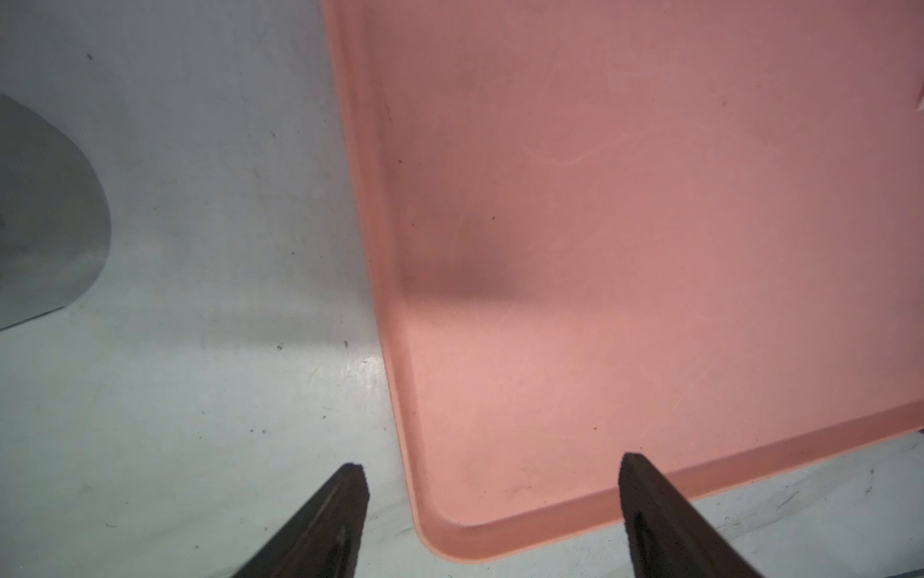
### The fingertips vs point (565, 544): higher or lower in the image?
Higher

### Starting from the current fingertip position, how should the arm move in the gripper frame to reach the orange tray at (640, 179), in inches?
Right: 3 inches / up: 3 inches / forward: 3 inches

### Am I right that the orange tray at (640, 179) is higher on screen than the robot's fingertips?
Yes

